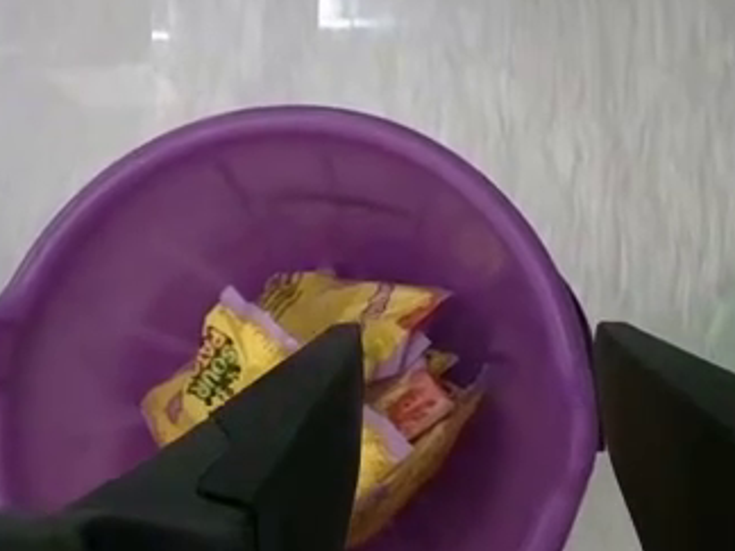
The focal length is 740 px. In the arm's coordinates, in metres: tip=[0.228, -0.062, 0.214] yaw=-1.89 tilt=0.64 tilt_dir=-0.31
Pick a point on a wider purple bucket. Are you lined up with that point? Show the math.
Wider purple bucket: pixel (277, 189)
Spot straight below the gripper: (446, 421)
Error right in the image ≈ -0.055 m
Error up in the image ≈ 0.072 m
Image right, in the arm's axes = (cos(yaw), sin(yaw)) = (cos(-1.89), sin(-1.89)) = (-0.314, -0.949)
Image up, in the arm's axes = (-sin(yaw), cos(yaw)) = (0.949, -0.314)
Move = error right × image right + error up × image up = -0.055 × (-0.314, -0.949) + 0.072 × (0.949, -0.314) = (0.086, 0.030) m
New position = tip + move = (0.228, -0.062) + (0.086, 0.030) = (0.314, -0.032) m
Distance to move = √(0.086² + 0.030²) = 0.091 m
Lined up (within 0.02 m)? 0.091 ≥ 0.02, so no
